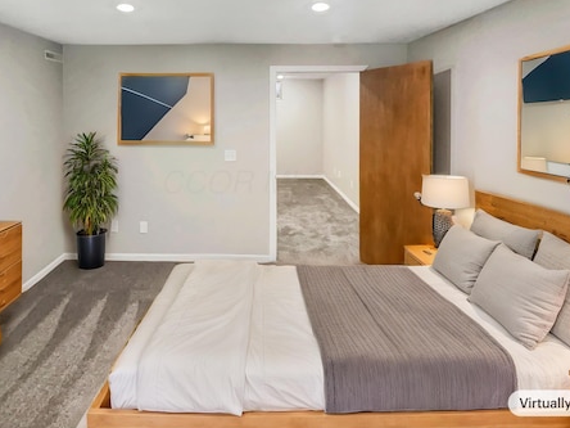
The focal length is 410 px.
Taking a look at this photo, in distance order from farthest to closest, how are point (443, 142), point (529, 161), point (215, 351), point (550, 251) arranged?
point (443, 142), point (529, 161), point (550, 251), point (215, 351)

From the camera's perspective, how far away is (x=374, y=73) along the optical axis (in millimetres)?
4304

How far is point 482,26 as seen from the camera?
3.25 metres

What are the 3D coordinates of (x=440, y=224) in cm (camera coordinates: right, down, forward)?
(121, 7, 340)

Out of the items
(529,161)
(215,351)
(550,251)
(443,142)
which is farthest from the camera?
(443,142)

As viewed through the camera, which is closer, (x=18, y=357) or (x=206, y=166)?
(x=18, y=357)

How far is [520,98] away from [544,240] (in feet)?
3.26

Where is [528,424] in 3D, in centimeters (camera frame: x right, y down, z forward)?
(99, 86, 189)

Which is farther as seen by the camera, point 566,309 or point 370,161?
point 370,161

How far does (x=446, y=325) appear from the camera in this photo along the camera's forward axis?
84.8 inches

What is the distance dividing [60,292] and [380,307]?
290 centimetres

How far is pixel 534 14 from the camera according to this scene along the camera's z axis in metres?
2.71

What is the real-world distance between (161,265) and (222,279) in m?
2.13

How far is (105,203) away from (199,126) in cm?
131

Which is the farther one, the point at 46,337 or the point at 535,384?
the point at 46,337

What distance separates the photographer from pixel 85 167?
171 inches

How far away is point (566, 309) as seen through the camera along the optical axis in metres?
2.11

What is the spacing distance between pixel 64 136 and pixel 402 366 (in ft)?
13.6

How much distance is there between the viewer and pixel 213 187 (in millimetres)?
4604

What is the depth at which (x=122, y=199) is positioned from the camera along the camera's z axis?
14.9ft

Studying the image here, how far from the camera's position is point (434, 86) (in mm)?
4032

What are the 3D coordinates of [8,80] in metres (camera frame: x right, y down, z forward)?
(-2.39, -1.15, 3.27)

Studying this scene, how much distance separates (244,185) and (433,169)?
1.96 metres
